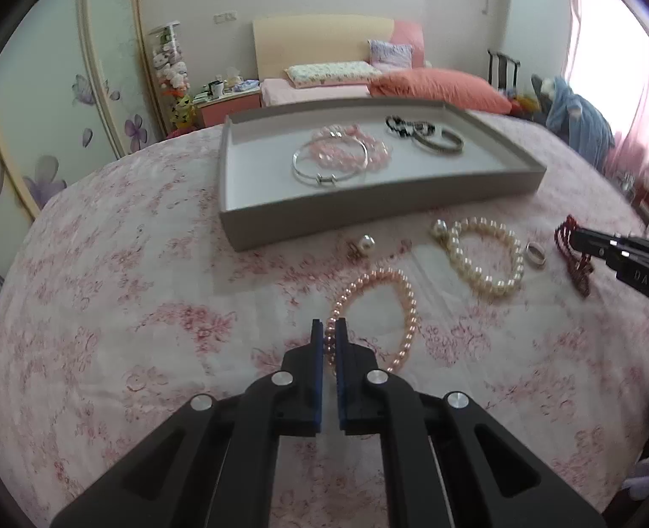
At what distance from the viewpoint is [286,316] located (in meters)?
0.14

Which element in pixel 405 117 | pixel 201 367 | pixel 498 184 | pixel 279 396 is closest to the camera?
pixel 279 396

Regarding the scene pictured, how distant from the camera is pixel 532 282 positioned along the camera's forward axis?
0.15 m

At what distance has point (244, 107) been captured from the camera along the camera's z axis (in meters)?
1.57

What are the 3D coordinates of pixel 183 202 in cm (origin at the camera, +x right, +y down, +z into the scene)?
(-13.2, -5.7, 21.3)

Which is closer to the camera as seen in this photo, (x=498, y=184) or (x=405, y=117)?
(x=498, y=184)

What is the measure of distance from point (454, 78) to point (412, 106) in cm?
114.7

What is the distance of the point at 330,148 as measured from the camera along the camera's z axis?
23.9 cm

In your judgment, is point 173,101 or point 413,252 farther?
point 173,101

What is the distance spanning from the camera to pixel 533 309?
13.5 cm

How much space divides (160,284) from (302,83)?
1756 mm

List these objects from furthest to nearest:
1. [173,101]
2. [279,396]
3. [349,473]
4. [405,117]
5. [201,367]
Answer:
[173,101] > [405,117] > [201,367] > [349,473] > [279,396]

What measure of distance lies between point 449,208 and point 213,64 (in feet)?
7.29

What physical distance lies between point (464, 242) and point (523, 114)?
244.5 centimetres

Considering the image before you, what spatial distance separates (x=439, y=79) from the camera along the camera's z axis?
97.6 centimetres

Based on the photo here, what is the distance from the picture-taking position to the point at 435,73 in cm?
101.6

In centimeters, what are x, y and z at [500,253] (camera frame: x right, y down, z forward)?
(13.4, -0.8, 16.7)

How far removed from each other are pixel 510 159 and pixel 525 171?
0.08 meters

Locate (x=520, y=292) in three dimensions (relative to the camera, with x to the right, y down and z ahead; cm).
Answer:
(13.7, 2.0, 14.4)

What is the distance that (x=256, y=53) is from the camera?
147.2cm

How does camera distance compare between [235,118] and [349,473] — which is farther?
[235,118]

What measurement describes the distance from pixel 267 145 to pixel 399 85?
1.15 meters

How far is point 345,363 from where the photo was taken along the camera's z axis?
83mm
